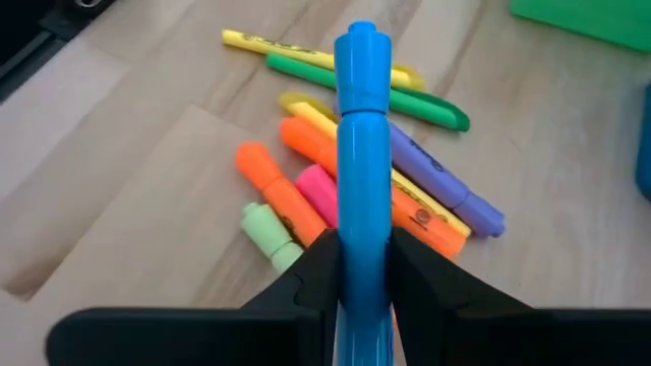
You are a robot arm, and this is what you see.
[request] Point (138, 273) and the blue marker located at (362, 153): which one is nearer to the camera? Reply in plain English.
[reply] Pretty sure it's the blue marker located at (362, 153).
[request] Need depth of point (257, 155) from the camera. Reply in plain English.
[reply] Estimated at 18.7 centimetres.
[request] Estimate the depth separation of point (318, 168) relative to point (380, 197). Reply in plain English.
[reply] Roughly 8.8 centimetres farther from the camera.
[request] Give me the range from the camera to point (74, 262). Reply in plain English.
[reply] It's about 17.0 centimetres away.
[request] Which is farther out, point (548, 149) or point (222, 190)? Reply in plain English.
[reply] I'd go with point (548, 149).
